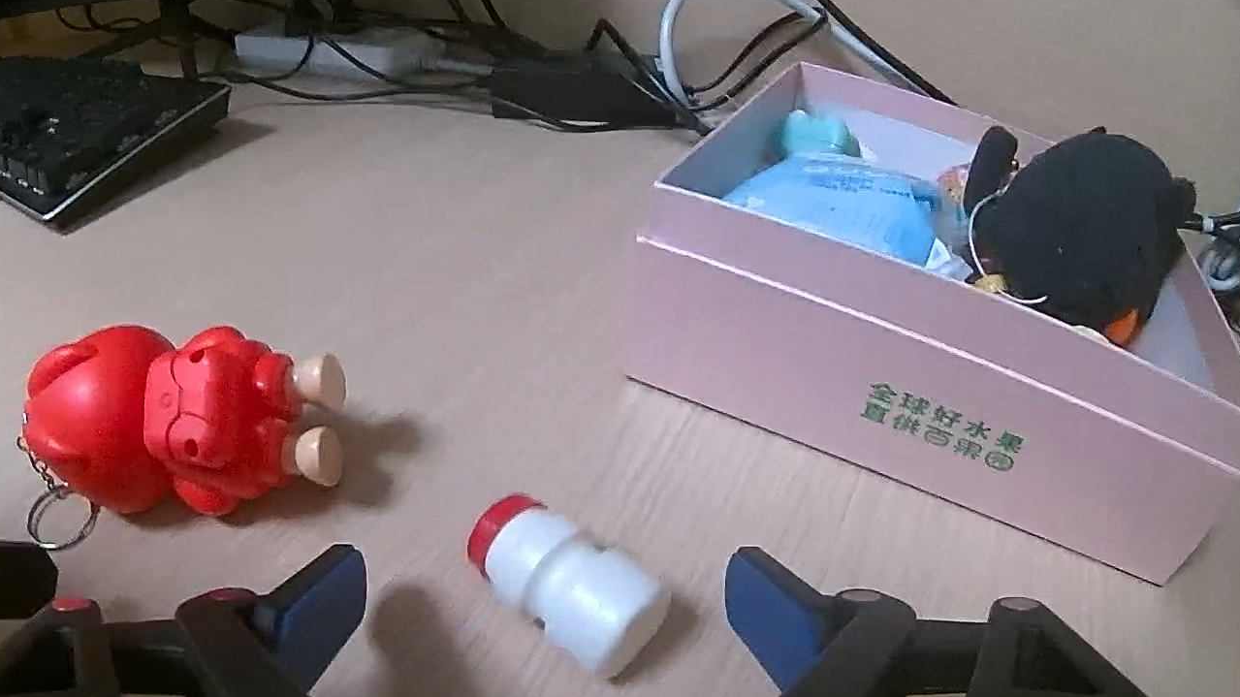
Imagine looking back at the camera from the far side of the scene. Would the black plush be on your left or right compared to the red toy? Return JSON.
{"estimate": "left"}
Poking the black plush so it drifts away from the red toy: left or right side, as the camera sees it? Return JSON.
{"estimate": "left"}
